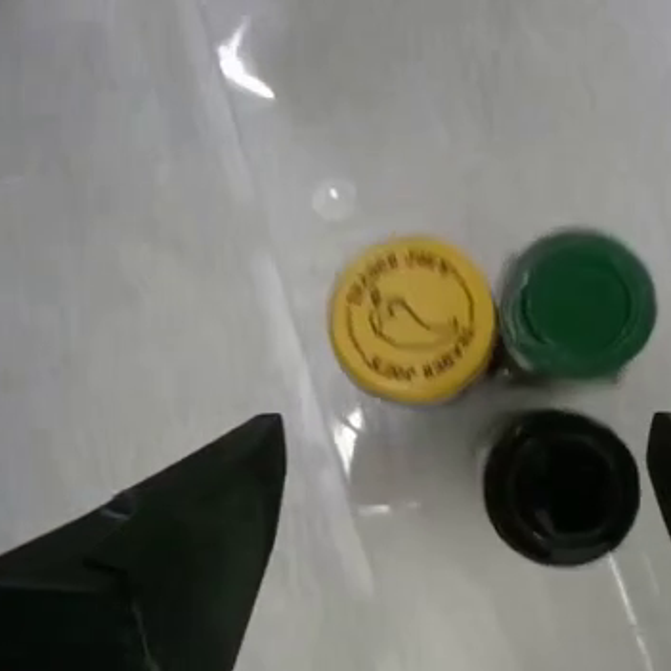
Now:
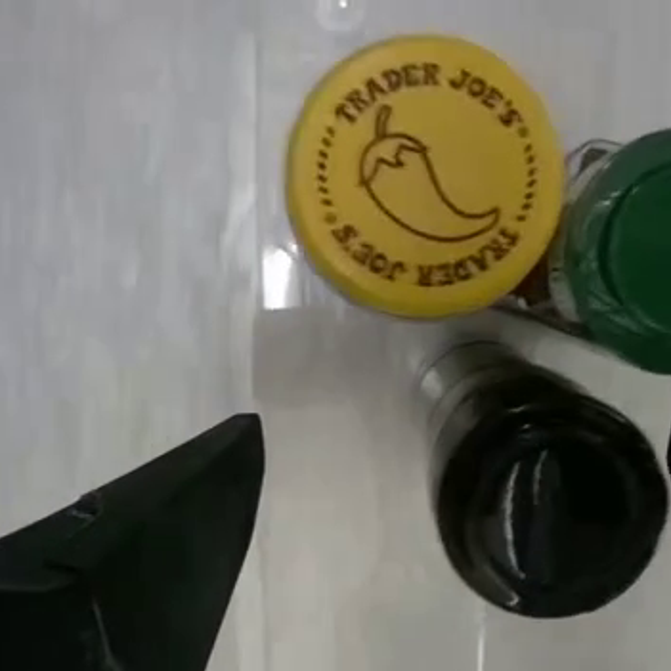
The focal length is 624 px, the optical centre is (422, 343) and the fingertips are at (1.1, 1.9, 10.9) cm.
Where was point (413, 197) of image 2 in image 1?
[406, 330]
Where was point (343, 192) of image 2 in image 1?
[366, 341]
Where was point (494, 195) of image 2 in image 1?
[450, 313]
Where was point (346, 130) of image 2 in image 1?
[357, 308]
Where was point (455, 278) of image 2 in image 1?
[446, 366]
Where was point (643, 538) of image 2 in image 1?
[626, 492]
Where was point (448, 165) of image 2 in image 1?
[419, 305]
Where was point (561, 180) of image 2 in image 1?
[486, 290]
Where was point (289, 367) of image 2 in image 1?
[375, 477]
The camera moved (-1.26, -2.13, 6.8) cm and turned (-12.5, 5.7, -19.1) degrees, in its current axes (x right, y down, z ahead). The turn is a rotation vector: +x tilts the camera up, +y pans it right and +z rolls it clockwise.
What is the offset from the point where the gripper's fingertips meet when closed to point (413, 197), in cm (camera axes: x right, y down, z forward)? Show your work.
Match in image 1: (406, 330)
Lens distortion: small
With the camera's turn undone = (406, 330) rotated by (12.5, -5.7, 19.1) degrees = (372, 178)
Shift in x = 372 − 413 = -41 px
Pixels from centre = 372 − 422 = -50 px
Depth = (focal length × move right − pixels from centre × move ahead) ÷ shift = (624 × (-1.26) − (-50) × 6.8) ÷ (-41) = (-786.24 − (-340)) ÷ (-41) = -446.24 ÷ (-41) = 10.9 cm
Right of the camera = (x − centre x) × depth ÷ focal length = (413 − 422) × 10.9 ÷ 624 = -0.2 cm
Down from the camera = (y − centre y) × depth ÷ focal length = (197 − 343) × 10.9 ÷ 624 = -2.6 cm
From the fingertips = (right, down, depth) − fingertips = (-0.2, -2.6, 10.9) − (1.1, 1.9, 10.9) = (-1.3, -4.5, 0.0) cm
Would closing now pinch that exact spot? no
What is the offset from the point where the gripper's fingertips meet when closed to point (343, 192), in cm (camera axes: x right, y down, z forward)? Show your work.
Match in image 1: (366, 341)
Lens distortion: small
With the camera's turn undone = (366, 341) rotated by (12.5, -5.7, 19.1) degrees = (328, 174)
Shift in y = 174 − 192 = -18 px
Pixels from centre = 174 − 343 = -169 px
Depth = (focal length × move down − pixels from centre × move ahead) ÷ shift = (624 × (-2.13) − (-169) × 6.8) ÷ (-18) = (-1329.12 − (-1149.2)) ÷ (-18) = -179.92 ÷ (-18) = 10.0 cm
Right of the camera = (x − centre x) × depth ÷ focal length = (343 − 422) × 10.0 ÷ 624 = -1.3 cm
Down from the camera = (y − centre y) × depth ÷ focal length = (192 − 343) × 10.0 ÷ 624 = -2.4 cm
From the fingertips = (right, down, depth) − fingertips = (-1.3, -2.4, 10.0) − (1.1, 1.9, 10.9) = (-2.4, -4.3, -0.9) cm
Would closing now pinch that exact spot? no
